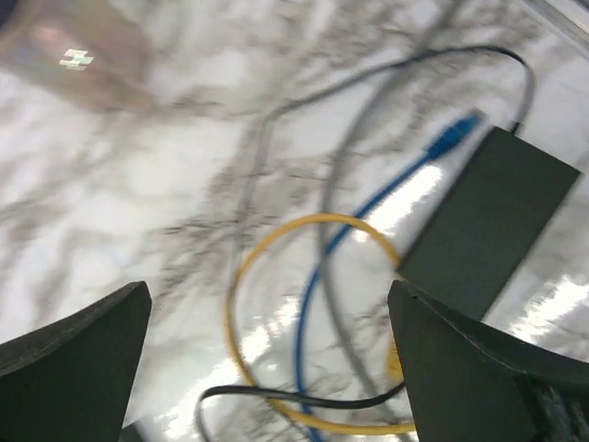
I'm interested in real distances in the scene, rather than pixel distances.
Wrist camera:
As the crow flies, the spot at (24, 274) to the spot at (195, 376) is 7.3 inches.
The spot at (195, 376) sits 12.5 inches from the camera.
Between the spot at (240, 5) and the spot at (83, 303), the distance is 10.9 inches.
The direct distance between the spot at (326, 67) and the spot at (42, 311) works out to 12.3 inches.
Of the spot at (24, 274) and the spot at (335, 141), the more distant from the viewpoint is the spot at (24, 274).
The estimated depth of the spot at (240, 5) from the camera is 13.4 inches.
